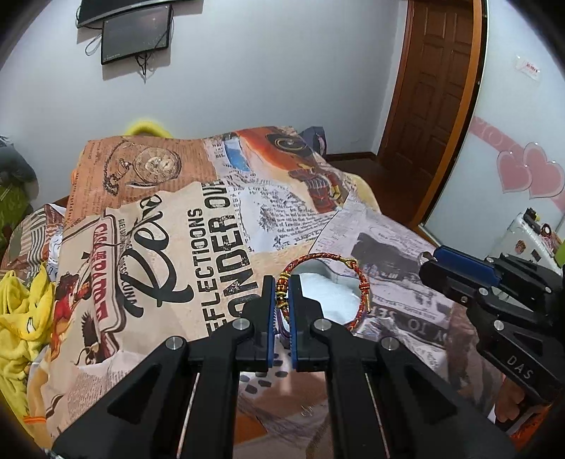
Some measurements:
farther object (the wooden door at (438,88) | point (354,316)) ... The wooden door at (438,88).
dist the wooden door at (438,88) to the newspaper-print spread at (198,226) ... 199 centimetres.
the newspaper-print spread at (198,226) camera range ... 29 centimetres.
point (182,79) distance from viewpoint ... 93 centimetres.
